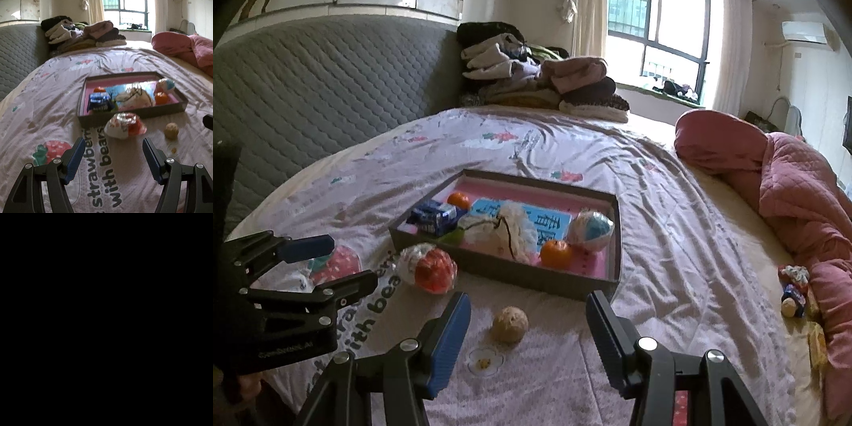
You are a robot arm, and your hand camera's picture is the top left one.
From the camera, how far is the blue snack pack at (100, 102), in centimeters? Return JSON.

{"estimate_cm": 24.1}

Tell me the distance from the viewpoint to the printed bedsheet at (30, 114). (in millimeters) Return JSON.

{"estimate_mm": 302}

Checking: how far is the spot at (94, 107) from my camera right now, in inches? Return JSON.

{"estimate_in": 9.6}

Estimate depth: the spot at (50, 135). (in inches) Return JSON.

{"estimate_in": 9.2}

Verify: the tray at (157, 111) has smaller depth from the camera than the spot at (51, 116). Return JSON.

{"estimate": true}

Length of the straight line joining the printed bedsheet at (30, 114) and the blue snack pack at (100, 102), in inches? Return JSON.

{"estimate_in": 10.3}

